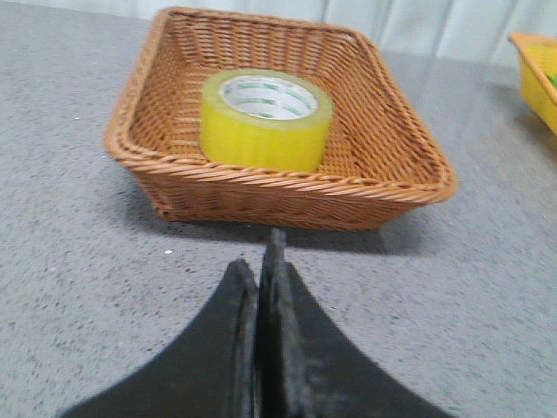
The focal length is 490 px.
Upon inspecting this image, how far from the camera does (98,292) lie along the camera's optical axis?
0.297 m

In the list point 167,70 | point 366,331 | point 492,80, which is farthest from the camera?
point 492,80

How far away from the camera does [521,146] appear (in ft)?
1.856

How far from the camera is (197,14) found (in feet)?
1.806

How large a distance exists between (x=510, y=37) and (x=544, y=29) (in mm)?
202

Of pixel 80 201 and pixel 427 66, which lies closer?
pixel 80 201

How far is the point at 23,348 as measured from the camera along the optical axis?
0.260m

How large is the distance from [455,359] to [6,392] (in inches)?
9.69

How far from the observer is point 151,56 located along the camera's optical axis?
43.5 centimetres

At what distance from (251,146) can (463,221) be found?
0.637 ft

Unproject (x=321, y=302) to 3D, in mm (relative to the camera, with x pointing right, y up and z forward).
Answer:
(28, -60, 322)

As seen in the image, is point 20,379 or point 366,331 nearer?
point 20,379

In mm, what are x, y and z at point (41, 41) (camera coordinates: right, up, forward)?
(-289, 204, 587)

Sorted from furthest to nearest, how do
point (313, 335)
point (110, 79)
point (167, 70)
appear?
point (110, 79), point (167, 70), point (313, 335)

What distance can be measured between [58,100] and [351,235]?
1.037 feet

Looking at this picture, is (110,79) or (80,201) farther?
(110,79)

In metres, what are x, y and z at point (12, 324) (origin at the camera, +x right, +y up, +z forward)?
(-0.145, -0.063, 0.270)

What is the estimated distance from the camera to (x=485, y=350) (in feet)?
1.032

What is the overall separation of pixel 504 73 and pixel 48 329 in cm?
74.9

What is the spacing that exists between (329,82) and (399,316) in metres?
0.340

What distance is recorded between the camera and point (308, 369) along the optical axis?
0.229ft

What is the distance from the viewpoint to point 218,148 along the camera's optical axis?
0.388m

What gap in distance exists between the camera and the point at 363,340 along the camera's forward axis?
30.3cm
